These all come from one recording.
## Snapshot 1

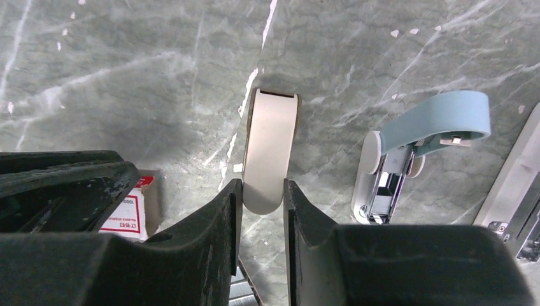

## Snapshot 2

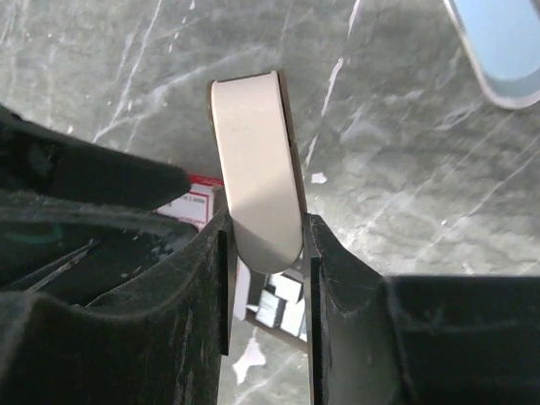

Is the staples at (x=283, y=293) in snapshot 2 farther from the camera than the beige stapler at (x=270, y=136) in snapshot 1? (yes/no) yes
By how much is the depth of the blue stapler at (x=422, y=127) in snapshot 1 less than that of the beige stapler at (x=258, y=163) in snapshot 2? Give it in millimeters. 22 mm
